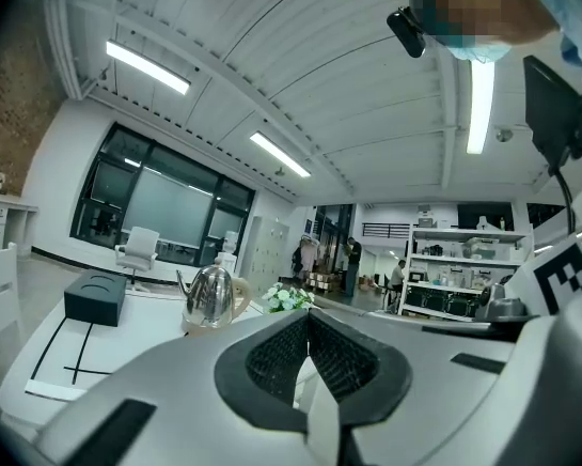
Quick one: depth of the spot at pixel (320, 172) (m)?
Roughly 3.16 m
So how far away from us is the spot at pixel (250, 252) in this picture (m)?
Roughly 3.53 m
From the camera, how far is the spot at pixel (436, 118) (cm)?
Roughly 116 cm
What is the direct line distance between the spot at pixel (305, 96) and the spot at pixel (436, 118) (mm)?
Roughly 1542 mm
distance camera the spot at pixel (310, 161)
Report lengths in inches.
Roughly 114 in
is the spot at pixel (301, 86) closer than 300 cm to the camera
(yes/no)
Yes
